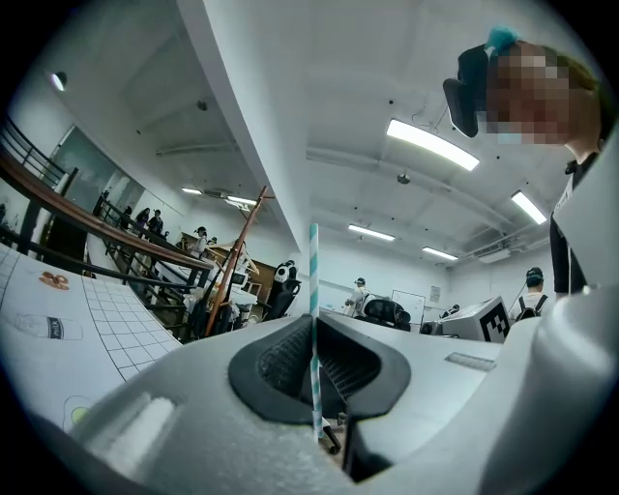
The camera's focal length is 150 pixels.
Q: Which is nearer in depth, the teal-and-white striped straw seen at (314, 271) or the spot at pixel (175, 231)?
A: The teal-and-white striped straw seen at (314, 271).
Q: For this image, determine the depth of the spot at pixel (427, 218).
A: Somewhere near 310.0cm.
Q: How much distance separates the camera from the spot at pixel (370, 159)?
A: About 225.9cm from the camera.
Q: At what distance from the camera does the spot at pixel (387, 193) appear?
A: Roughly 292.0cm from the viewpoint.
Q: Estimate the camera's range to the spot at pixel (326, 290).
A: Roughly 434.5cm from the viewpoint.
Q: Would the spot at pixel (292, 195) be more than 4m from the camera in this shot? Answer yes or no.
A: No
